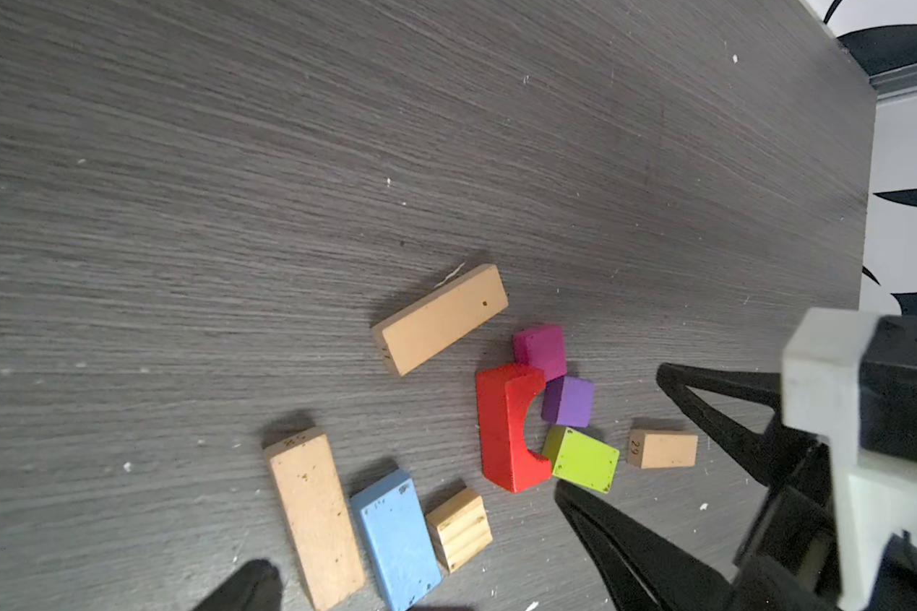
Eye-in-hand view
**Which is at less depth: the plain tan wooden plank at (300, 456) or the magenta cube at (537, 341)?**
The plain tan wooden plank.

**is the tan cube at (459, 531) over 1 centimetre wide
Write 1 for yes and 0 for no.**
1

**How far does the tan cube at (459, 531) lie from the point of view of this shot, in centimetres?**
27 centimetres.

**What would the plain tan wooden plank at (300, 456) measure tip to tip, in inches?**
3 inches.

